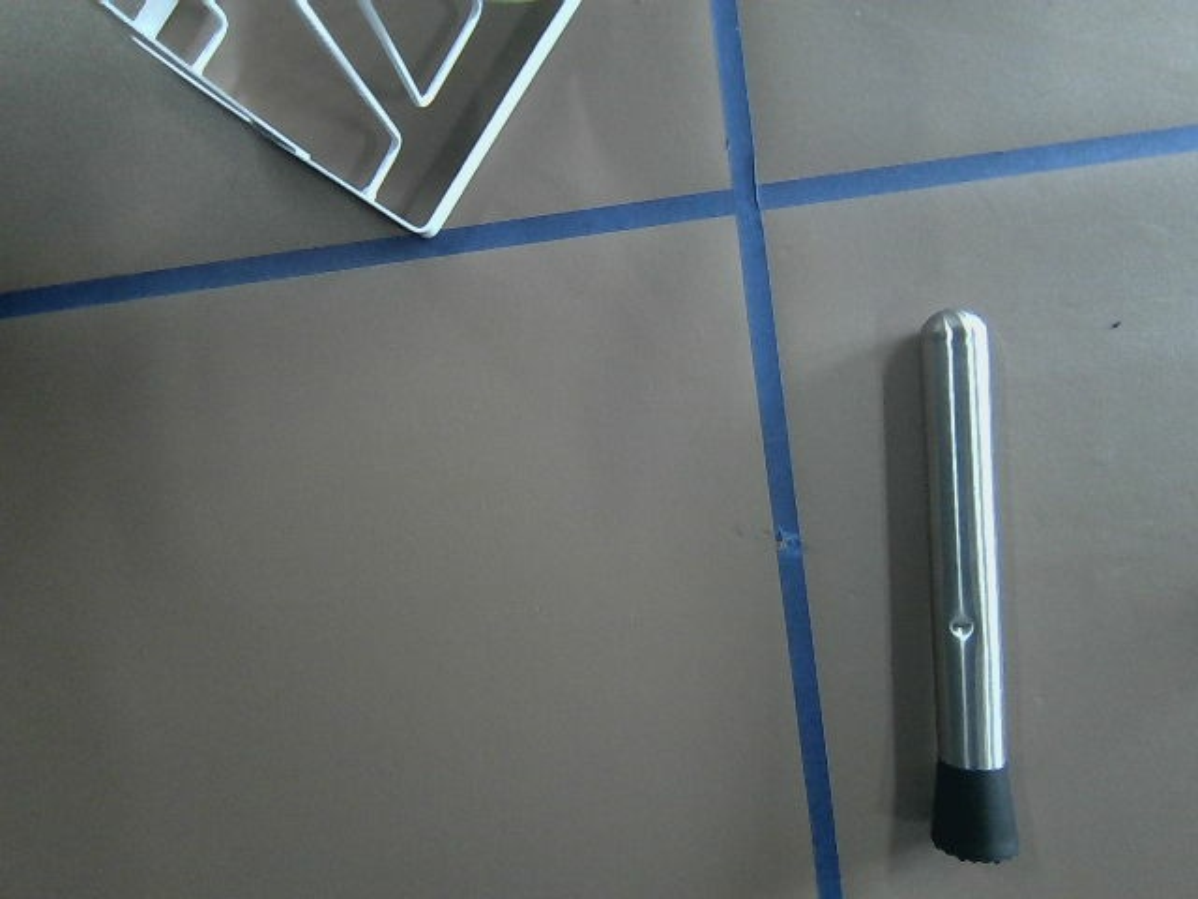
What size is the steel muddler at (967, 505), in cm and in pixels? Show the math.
True size ≈ 20.7 cm
Endpoints: (964, 311), (974, 860)
Apparent size = sqrt((974 - 964)^2 + (860 - 311)^2) = 549 px
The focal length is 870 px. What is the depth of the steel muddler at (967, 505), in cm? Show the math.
Distance = focal length * true size / apparent size = 870 * 20.7 / 549 = 32.8 cm
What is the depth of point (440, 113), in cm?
32.6
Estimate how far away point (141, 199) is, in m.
0.330
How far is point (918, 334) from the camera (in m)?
0.335
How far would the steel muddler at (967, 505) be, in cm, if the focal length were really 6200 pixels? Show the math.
Distance = focal length * true size / apparent size = 6200 * 20.7 / 549 = 233.8 cm
